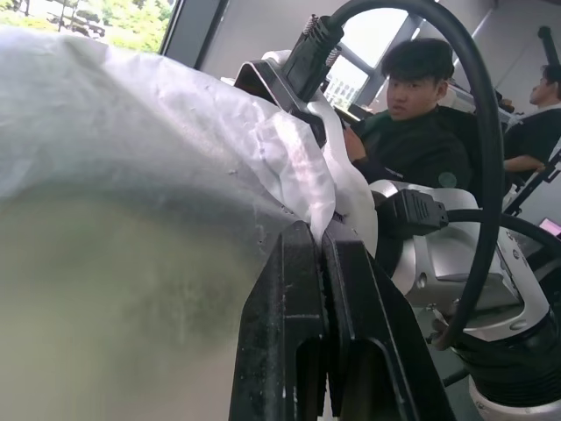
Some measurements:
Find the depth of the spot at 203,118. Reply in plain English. The spot at 203,118 sits 113 mm from the camera.
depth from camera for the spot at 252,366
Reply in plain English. The depth of the spot at 252,366 is 60 mm.
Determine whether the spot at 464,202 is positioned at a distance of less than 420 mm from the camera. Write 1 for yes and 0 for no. 1
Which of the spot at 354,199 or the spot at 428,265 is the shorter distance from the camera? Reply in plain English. From the camera's viewpoint, the closer of the spot at 354,199 and the spot at 428,265 is the spot at 354,199.
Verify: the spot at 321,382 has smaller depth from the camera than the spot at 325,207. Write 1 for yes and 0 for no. 1
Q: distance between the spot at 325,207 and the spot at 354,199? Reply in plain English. The straight-line distance between the spot at 325,207 and the spot at 354,199 is 14 mm.
